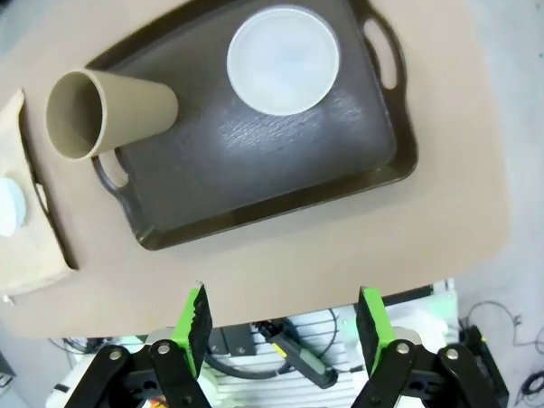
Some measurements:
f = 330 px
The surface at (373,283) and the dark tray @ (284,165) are 20.2 cm apart.
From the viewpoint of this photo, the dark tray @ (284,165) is 40.0 cm away.
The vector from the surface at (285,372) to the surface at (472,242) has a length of 50.6 cm.
